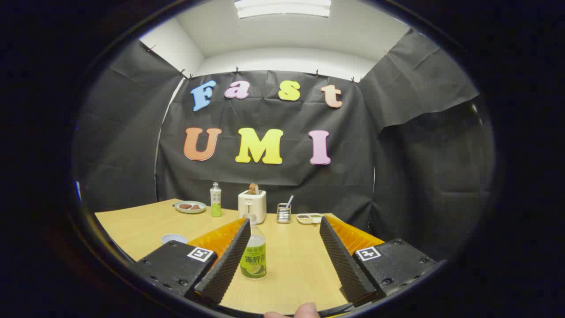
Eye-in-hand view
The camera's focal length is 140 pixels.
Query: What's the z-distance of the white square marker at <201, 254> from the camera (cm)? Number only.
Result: 6
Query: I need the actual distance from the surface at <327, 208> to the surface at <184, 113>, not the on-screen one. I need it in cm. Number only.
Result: 151
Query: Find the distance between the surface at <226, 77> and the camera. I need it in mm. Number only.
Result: 1076
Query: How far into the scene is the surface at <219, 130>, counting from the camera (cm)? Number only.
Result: 98
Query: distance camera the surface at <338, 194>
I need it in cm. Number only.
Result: 95
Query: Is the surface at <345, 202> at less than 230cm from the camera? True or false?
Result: True.
